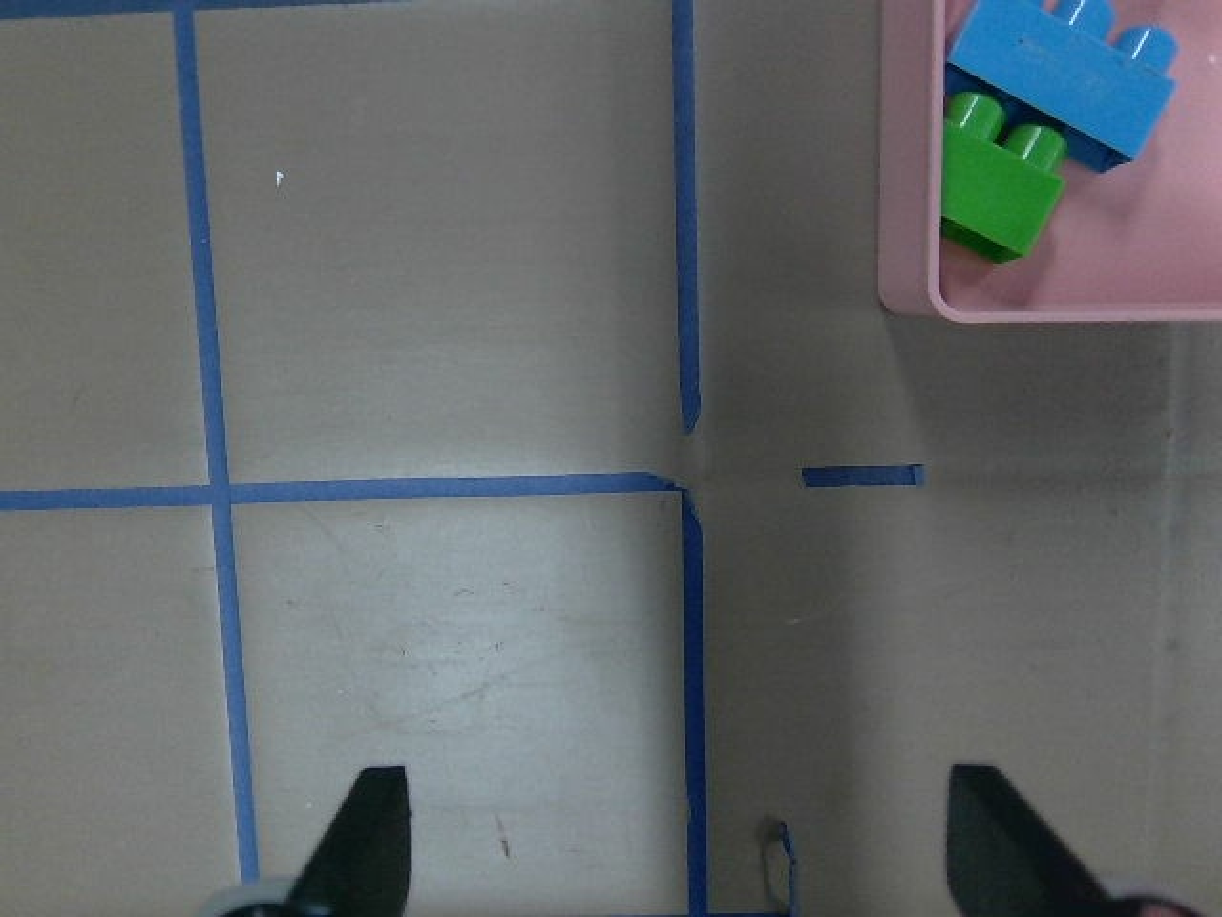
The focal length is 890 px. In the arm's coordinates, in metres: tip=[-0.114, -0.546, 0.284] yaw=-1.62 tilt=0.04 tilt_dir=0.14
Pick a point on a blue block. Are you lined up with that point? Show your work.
Blue block: at (1062, 69)
Spot straight below the gripper: (650, 535)
Error right in the picture ~ 0.185 m
Error up in the picture ~ 0.209 m
Picture right, in the arm's axes = (cos(yaw), sin(yaw)) = (cos(-1.62), sin(-1.62)) = (-0.049, -0.999)
Picture up, in the arm's axes = (-sin(yaw), cos(yaw)) = (0.999, -0.049)
Move = error right * picture right + error up * picture up = 0.185 * (-0.049, -0.999) + 0.209 * (0.999, -0.049) = (0.200, -0.195) m
Target = tip + move = (-0.114, -0.546) + (0.200, -0.195) = (0.086, -0.741) m
Length of the move = sqrt(0.200**2 + (-0.195)**2) = 0.279 m
Lined up (within 0.02 m)? 0.279 >= 0.02, so no
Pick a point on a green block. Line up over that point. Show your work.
Green block: at (1003, 176)
Spot straight below the gripper: (650, 535)
Error right in the picture ~ 0.159 m
Error up in the picture ~ 0.164 m
Picture right, in the arm's axes = (cos(yaw), sin(yaw)) = (cos(-1.62), sin(-1.62)) = (-0.049, -0.999)
Picture up, in the arm's axes = (-sin(yaw), cos(yaw)) = (0.999, -0.049)
Move = error right * picture right + error up * picture up = 0.159 * (-0.049, -0.999) + 0.164 * (0.999, -0.049) = (0.156, -0.167) m
Target = tip + move = (-0.114, -0.546) + (0.156, -0.167) = (0.042, -0.713) m
Length of the move = sqrt(0.156**2 + (-0.167)**2) = 0.229 m
Lined up before moving (within 0.02 m)? 0.229 >= 0.02, so no
